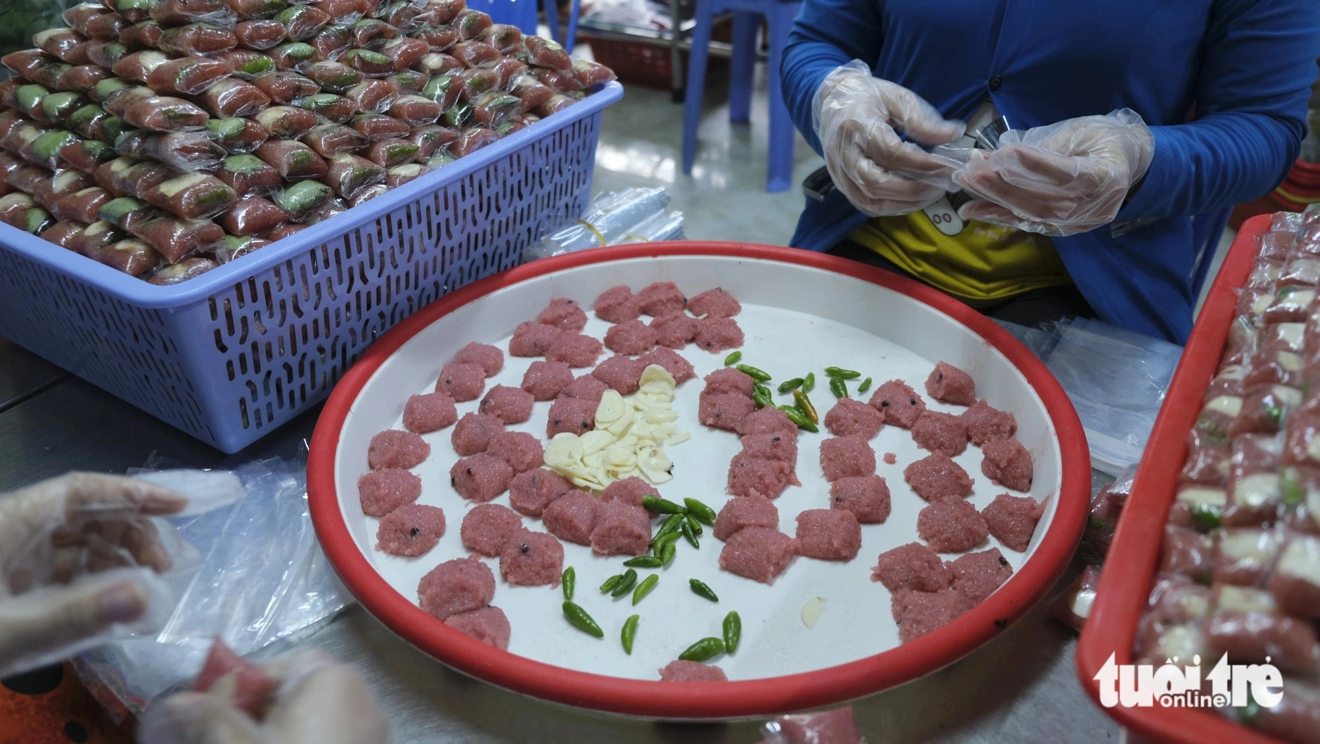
Query: I'm curious how long the red-rimmed round tray at column 672, row 616 is. Give it in centimetres. Round it.
Result: 51 centimetres
Query: Find the depth of the transparent plastic glove at column 1058, row 174. Give it in centimetres. Round it.
Result: 68 centimetres
Query: What's the distance from my viewpoint to the pink minced meat ball at column 911, row 569? Give it in centimetres. Round it.
Result: 61 centimetres
Query: How long would the pink minced meat ball at column 911, row 569 be if I held it up to a ruler? Give it in centimetres. Round it.
Result: 5 centimetres
